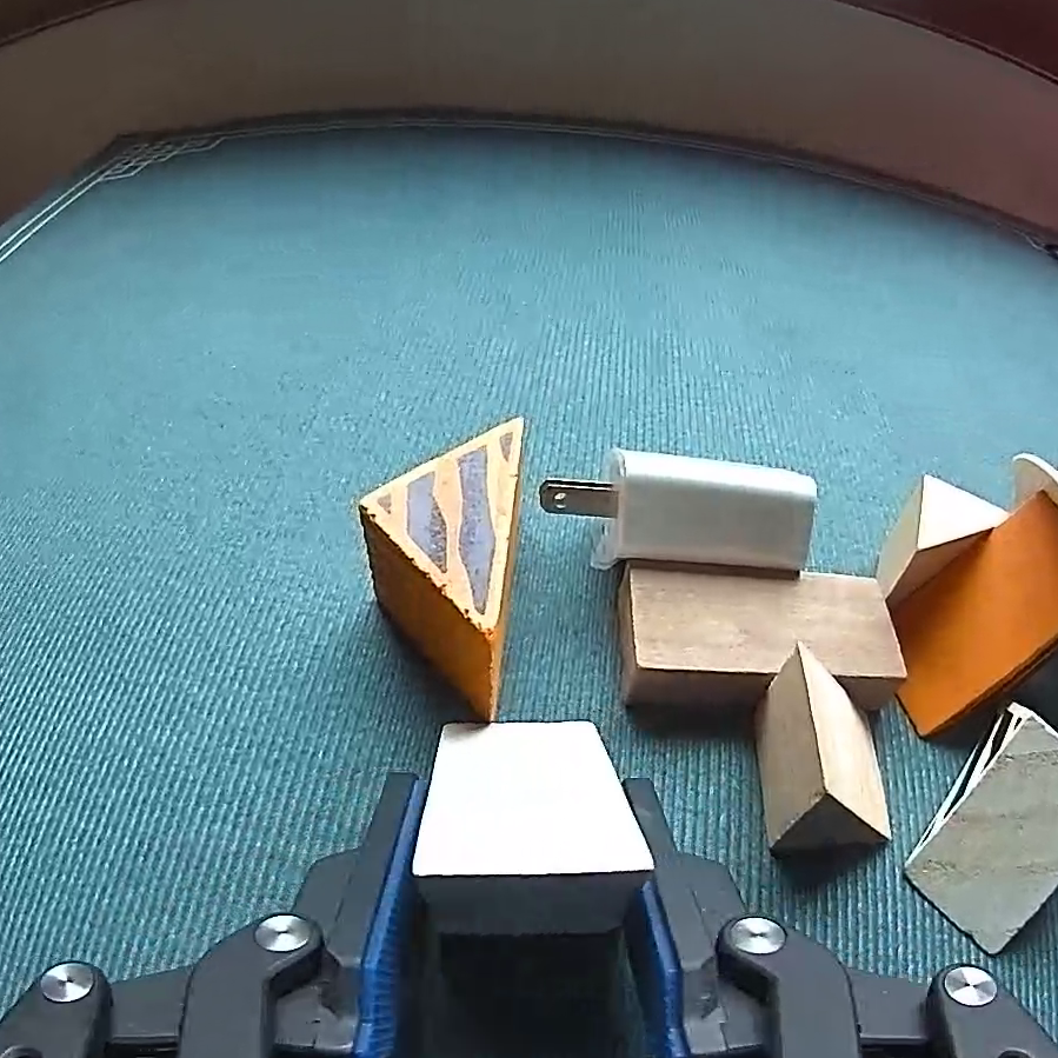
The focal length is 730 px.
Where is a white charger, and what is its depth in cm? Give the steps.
Position in the image: (673, 508)
Edge pixels: (541, 506), (814, 514)
Size in pixels = √((814 - 541)² + (514 - 506)²) = 273 px
True size ≈ 5.8 cm
Distance = focal length · true size / size in pixels = 730 · 5.8 / 273 = 15.5 cm
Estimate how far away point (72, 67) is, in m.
0.350
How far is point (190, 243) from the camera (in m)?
0.277
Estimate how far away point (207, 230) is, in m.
0.283
